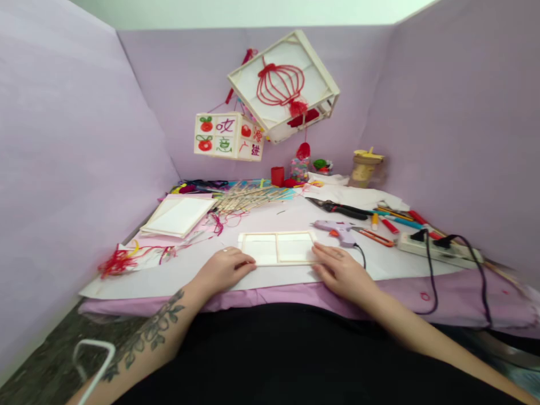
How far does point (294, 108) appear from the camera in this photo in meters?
0.43

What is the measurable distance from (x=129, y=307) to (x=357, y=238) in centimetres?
49.8

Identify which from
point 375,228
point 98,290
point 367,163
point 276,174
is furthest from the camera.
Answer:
point 276,174

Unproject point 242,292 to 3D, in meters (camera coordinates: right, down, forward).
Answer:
(-0.051, 0.220, 0.326)

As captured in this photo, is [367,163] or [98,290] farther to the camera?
[367,163]

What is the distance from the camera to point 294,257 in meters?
0.40

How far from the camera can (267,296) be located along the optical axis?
0.32 m

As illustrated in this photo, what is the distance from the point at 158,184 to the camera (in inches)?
24.51

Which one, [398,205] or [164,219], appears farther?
[398,205]

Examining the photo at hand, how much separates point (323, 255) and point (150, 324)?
312 millimetres

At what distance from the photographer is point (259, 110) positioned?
44.6cm

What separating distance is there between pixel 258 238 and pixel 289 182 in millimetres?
384

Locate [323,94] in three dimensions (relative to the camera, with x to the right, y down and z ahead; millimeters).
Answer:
(119, -324, 415)

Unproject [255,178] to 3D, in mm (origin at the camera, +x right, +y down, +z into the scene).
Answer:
(-65, -145, 814)

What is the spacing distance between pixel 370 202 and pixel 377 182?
11.6 centimetres

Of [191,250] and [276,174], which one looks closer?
[191,250]

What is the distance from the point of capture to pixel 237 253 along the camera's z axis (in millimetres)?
353

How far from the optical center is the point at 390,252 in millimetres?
399

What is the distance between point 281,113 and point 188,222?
1.432 feet

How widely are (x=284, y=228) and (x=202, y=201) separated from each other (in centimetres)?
28.2

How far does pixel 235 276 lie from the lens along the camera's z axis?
1.066 feet

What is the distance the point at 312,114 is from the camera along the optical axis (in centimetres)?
50.7

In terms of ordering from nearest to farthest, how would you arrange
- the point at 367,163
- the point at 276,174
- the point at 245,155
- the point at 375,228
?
the point at 375,228 < the point at 245,155 < the point at 367,163 < the point at 276,174
